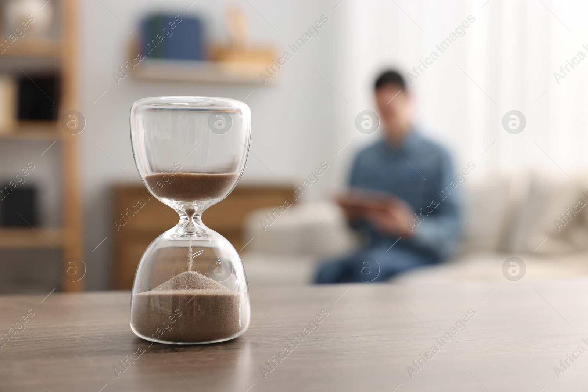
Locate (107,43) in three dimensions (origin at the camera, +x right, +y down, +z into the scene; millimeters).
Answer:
(-1094, -897, 3213)

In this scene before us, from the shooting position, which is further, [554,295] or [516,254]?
[516,254]

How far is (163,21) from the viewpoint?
10.1 feet

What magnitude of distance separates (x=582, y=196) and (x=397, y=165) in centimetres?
73

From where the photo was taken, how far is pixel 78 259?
2844 mm

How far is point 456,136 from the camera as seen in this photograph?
3037 mm

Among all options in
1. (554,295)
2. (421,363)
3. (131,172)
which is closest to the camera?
(421,363)

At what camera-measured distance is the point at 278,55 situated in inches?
135

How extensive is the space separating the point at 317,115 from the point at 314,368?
3.18 metres

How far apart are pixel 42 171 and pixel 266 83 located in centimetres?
141

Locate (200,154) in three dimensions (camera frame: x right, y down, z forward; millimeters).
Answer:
(-95, -42, 554)

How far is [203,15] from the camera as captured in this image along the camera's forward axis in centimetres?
332

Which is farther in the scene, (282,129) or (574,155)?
(282,129)

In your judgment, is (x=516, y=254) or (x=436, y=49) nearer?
(x=516, y=254)

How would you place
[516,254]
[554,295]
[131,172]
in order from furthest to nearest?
[131,172] > [516,254] > [554,295]

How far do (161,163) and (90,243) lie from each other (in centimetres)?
286

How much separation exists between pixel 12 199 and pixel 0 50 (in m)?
0.74

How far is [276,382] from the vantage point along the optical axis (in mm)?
450

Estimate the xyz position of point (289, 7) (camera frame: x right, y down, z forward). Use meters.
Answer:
(-0.03, -1.20, 3.50)

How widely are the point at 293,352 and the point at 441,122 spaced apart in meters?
2.79

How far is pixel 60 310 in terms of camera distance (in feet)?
2.35

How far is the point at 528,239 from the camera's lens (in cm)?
215

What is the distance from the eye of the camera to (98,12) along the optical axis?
3207 mm
